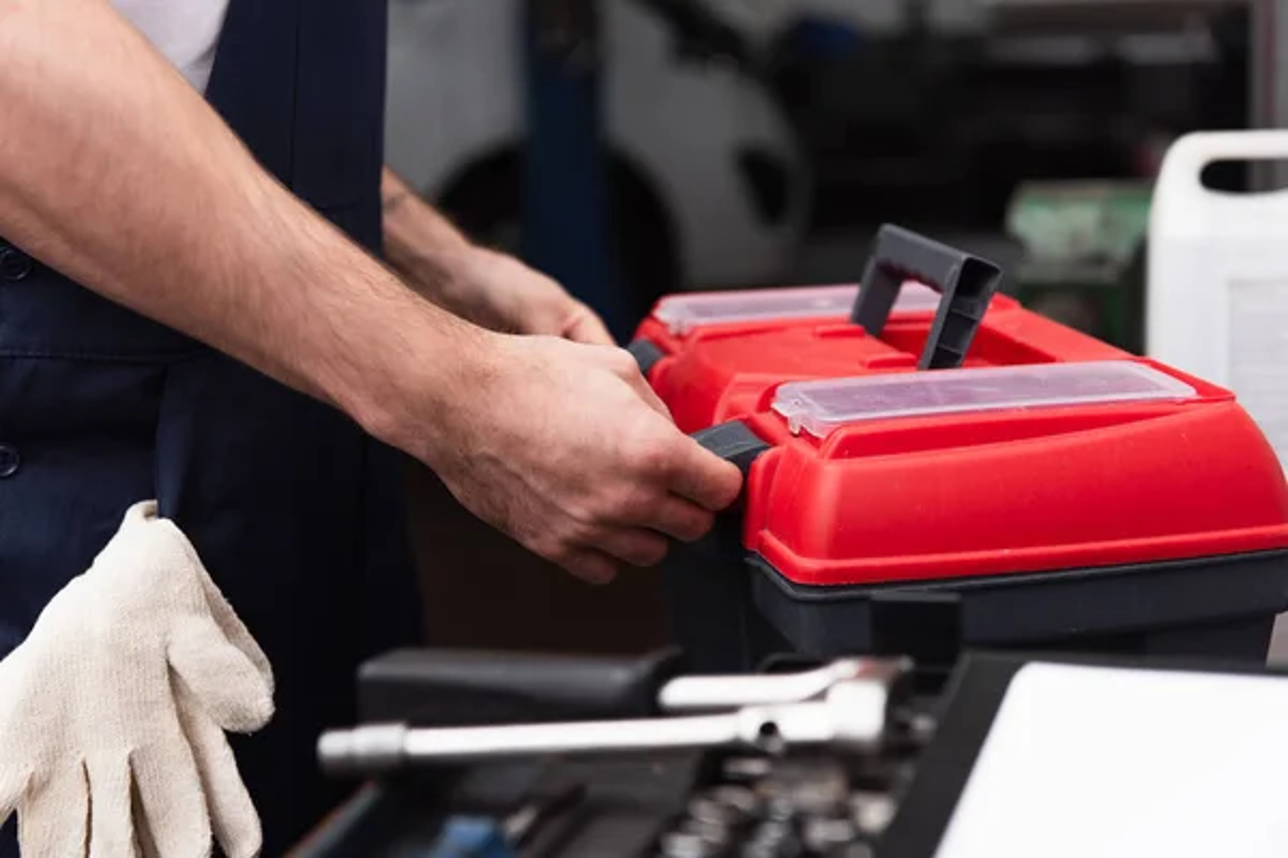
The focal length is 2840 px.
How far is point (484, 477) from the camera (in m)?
1.01
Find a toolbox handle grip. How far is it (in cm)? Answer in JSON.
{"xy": [934, 273], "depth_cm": 107.4}
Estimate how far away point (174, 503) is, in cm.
106.0
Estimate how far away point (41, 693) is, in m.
0.97
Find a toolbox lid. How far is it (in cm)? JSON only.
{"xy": [971, 391], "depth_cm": 97.0}
